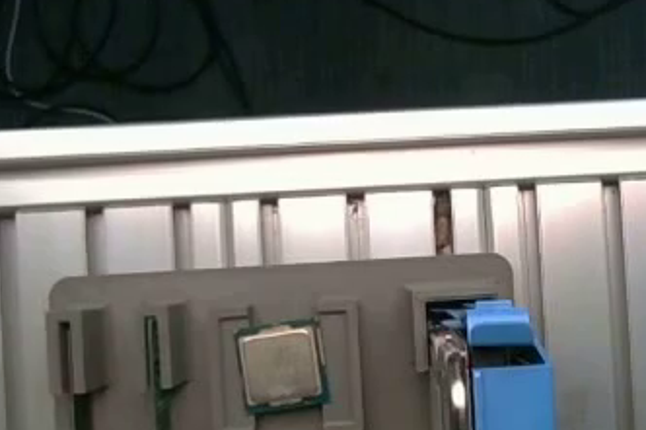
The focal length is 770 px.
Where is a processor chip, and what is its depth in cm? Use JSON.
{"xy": [283, 355], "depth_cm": 33.2}
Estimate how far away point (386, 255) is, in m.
0.354
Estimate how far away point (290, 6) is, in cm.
118.7
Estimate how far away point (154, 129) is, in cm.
35.0
